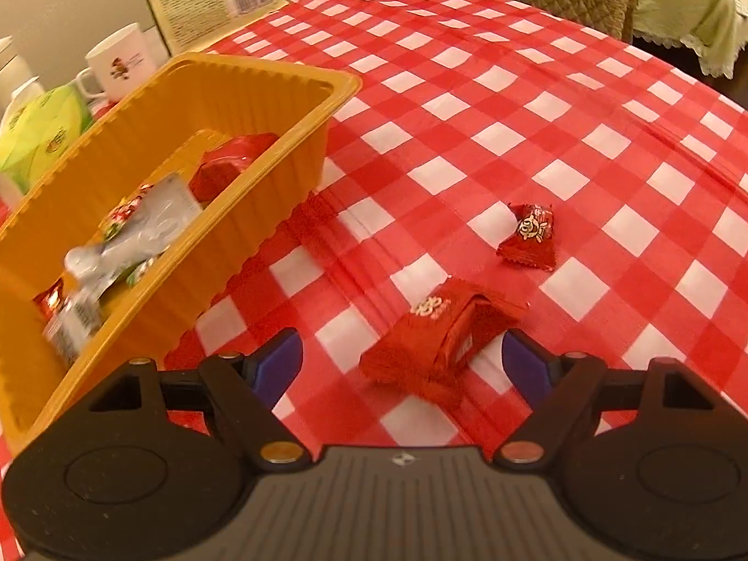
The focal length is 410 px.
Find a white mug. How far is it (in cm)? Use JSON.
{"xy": [121, 64], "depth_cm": 38.8}
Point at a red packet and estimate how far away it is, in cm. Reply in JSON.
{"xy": [424, 354], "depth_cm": 15.8}
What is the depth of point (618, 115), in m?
0.268
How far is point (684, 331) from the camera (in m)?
0.168
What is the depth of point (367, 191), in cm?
25.4
